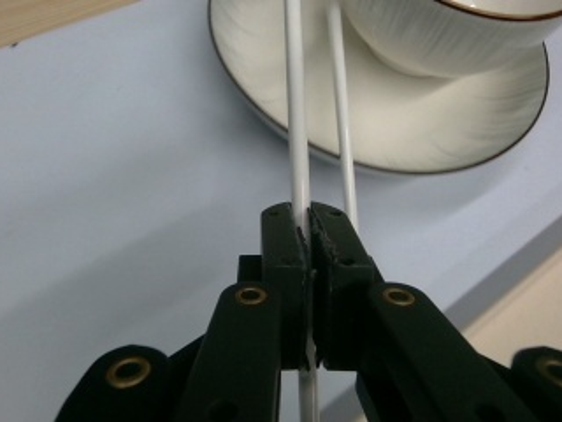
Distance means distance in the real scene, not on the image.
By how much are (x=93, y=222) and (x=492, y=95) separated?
0.721 feet

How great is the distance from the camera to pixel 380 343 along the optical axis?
6.7 centimetres

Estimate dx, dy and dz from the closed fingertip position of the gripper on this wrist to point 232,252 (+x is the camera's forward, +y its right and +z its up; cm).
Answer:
(6.3, -2.8, -1.2)

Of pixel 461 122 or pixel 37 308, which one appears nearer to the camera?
pixel 37 308

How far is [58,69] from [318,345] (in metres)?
0.202

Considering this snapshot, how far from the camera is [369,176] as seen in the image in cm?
20.2

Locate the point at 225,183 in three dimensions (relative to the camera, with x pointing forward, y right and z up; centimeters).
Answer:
(18.9, -2.8, 1.4)

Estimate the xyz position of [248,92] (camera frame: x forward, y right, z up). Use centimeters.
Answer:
(18.8, -1.6, 5.9)

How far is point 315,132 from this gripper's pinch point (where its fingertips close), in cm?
9.8

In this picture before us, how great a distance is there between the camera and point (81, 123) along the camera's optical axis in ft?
0.624

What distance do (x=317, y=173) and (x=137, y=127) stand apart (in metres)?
0.095

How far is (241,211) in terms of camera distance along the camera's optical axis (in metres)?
0.185

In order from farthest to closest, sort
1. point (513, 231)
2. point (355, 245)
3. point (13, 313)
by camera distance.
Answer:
point (513, 231), point (13, 313), point (355, 245)

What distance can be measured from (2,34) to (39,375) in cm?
18.5

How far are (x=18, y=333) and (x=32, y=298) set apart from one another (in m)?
0.015

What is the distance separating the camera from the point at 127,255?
0.557ft

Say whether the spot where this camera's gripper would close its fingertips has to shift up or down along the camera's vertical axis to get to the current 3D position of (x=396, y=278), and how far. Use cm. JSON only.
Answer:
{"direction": "down", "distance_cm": 2.5}

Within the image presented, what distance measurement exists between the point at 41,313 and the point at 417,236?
176 millimetres

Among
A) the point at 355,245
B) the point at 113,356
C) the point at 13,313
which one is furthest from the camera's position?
the point at 13,313

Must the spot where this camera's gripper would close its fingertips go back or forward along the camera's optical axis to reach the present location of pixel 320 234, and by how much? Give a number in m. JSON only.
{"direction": "back", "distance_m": 0.024}

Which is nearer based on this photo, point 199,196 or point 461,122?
point 199,196

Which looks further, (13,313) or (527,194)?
(527,194)

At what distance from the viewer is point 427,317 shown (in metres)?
0.066

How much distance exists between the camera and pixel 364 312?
75 mm

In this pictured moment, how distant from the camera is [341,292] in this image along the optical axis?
0.077m

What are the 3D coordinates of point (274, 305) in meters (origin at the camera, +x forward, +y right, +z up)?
(0.069, -0.001, -0.017)

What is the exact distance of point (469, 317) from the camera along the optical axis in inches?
7.08
